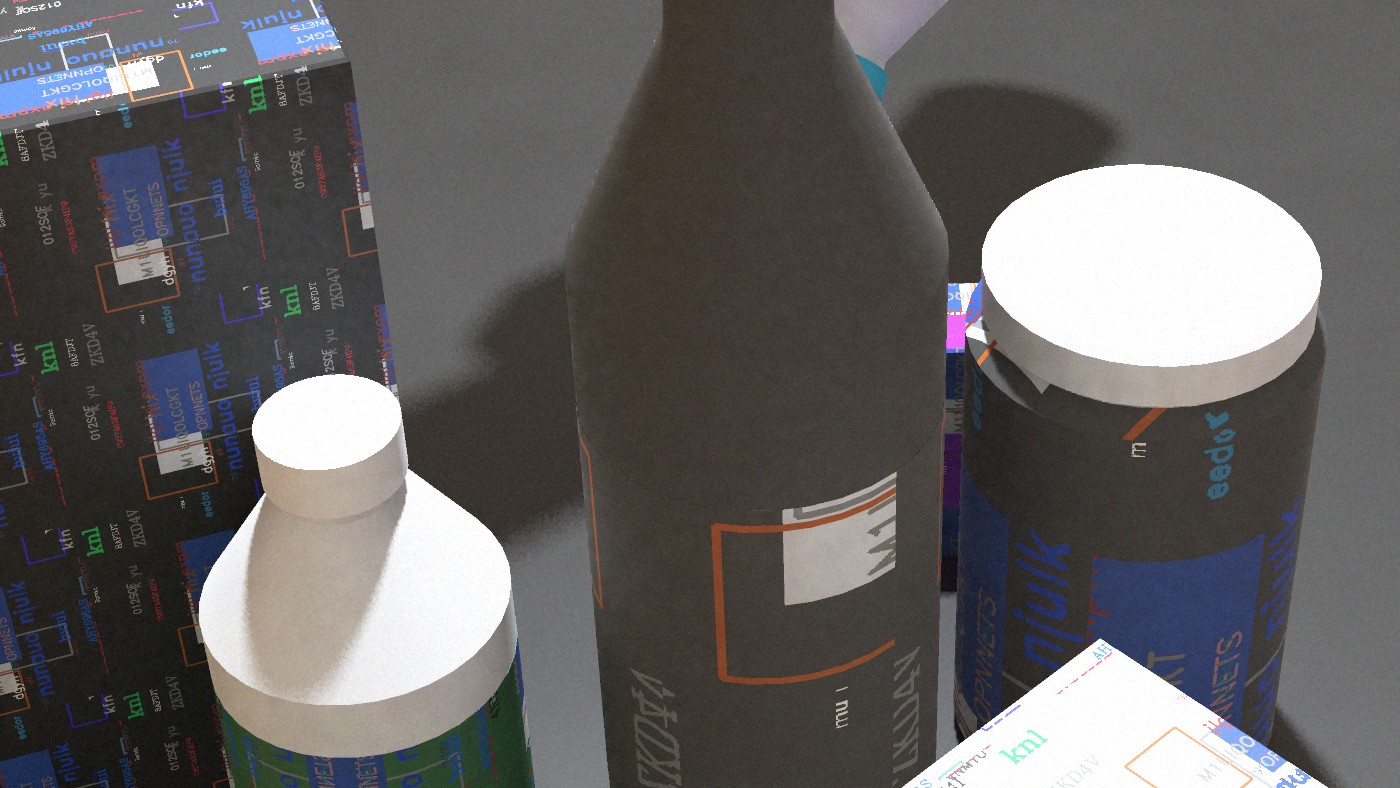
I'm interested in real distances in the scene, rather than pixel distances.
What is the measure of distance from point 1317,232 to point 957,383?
202mm

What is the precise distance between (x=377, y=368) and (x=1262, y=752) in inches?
8.31

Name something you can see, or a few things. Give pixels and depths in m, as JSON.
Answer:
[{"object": "jar", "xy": [1136, 438], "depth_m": 0.562}]

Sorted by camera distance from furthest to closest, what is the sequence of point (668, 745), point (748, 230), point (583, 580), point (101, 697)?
point (583, 580) > point (101, 697) > point (668, 745) > point (748, 230)

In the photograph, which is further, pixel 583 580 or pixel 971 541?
pixel 583 580

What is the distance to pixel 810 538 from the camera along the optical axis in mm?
519

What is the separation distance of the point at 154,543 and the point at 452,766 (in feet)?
0.30

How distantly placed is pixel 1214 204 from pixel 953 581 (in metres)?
0.16

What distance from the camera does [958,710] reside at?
0.66 m

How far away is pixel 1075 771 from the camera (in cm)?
50.1

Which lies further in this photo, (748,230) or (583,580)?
(583,580)

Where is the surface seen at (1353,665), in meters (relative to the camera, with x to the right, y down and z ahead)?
(0.169, 0.070, 0.683)

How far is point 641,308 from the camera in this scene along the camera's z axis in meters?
0.49

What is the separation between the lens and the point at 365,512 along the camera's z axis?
20.91 inches

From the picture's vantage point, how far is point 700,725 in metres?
0.56

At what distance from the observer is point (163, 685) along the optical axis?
62.1 centimetres

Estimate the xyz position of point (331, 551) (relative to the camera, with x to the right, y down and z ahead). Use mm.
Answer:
(-74, 32, 531)

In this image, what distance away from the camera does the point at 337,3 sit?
96.2 cm
